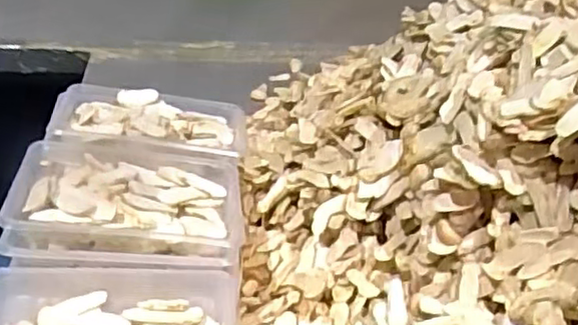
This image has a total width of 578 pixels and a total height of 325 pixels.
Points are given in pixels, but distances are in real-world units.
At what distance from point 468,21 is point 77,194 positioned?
42.4 cm

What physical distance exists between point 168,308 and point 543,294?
29.7 centimetres

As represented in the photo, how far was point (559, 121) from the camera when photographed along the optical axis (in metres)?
0.52

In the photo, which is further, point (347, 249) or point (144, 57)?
point (144, 57)

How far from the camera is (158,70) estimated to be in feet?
3.71

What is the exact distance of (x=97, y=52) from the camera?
110.7 centimetres

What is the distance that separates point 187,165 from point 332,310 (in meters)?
0.20

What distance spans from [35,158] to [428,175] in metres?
0.38

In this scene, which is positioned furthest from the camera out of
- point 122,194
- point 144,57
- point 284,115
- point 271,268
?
point 144,57

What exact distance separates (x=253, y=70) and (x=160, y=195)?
1.765 ft

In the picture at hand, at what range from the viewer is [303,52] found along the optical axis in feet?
3.79

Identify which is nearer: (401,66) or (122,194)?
(122,194)

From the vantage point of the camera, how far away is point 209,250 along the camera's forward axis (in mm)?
594

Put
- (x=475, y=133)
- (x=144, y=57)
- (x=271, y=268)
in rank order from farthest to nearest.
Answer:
(x=144, y=57) > (x=271, y=268) > (x=475, y=133)

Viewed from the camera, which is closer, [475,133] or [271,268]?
[475,133]

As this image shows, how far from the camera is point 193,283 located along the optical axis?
593 mm

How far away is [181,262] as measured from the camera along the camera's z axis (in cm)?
59.4

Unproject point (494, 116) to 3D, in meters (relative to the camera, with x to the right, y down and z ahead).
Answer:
(0.161, -0.037, 0.540)

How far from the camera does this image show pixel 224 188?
669 mm

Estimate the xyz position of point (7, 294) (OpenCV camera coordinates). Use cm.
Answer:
(-24.2, 11.4, 56.9)

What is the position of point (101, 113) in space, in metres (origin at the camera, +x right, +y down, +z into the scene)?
(-0.214, -0.056, 0.754)

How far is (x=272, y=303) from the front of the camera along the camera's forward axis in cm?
65.6

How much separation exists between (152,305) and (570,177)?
0.36 meters
